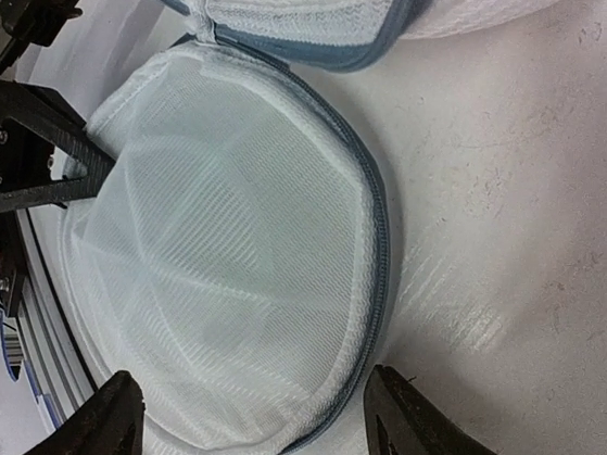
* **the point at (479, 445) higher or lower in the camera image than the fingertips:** lower
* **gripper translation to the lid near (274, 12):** right by 0.7 centimetres / up by 9.5 centimetres / forward by 7.4 centimetres
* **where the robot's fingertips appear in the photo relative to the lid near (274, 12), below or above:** below
